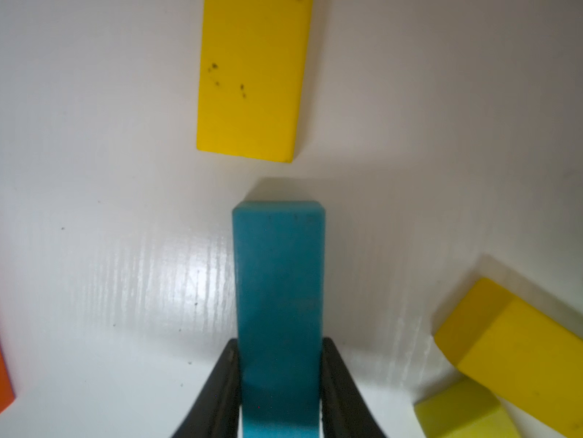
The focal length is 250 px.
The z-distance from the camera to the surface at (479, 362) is 3.6 inches.
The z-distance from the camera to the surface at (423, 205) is 3.6 inches.
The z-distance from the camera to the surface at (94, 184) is 3.4 inches.
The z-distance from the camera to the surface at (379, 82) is 3.3 inches.
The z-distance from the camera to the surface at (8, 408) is 4.0 inches.
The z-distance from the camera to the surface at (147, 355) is 3.9 inches.
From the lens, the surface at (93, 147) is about 3.3 inches away.
